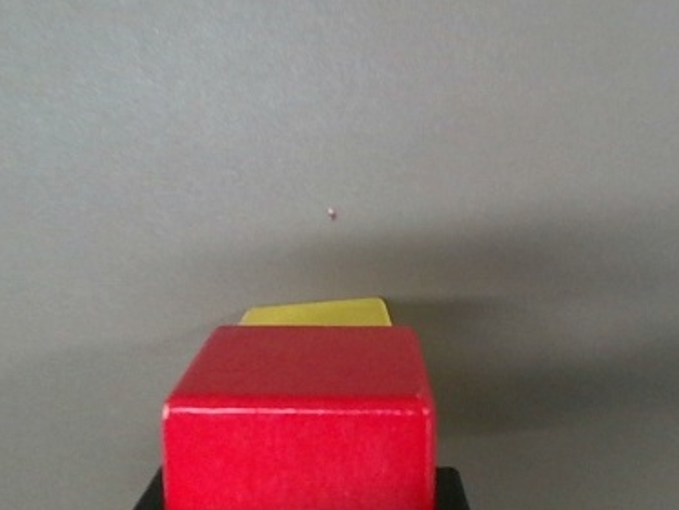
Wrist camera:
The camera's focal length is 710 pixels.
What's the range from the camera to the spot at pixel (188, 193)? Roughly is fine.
25 centimetres.
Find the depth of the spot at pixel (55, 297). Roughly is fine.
25 centimetres.
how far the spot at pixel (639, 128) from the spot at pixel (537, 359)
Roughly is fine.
9 centimetres.
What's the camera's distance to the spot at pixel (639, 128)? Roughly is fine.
24 centimetres.
